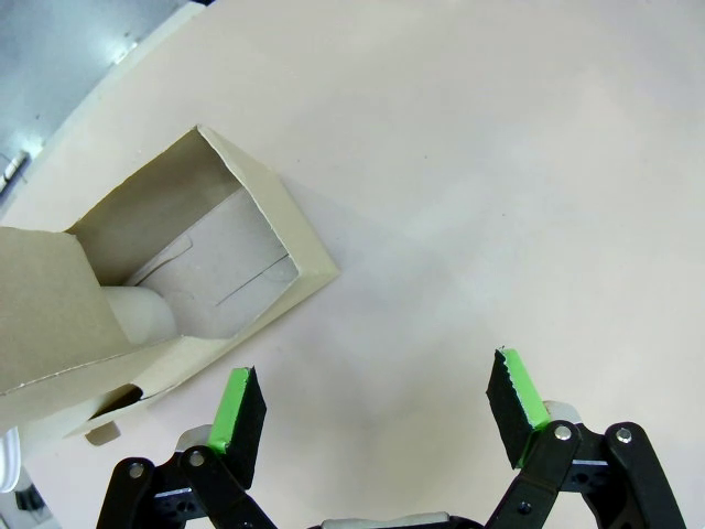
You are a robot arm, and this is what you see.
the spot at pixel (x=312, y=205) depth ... 25 centimeters
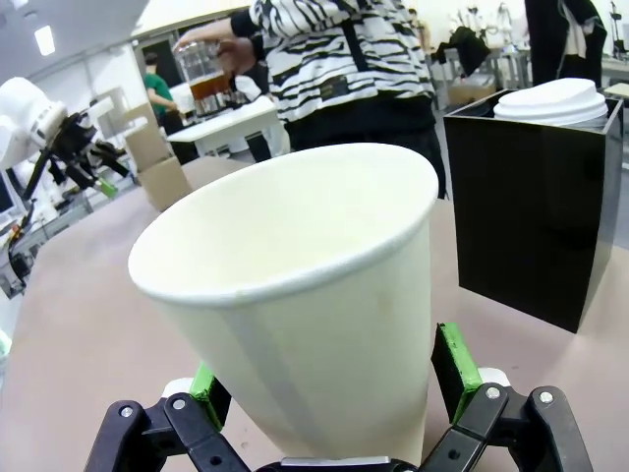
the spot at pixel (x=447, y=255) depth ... 32 centimeters
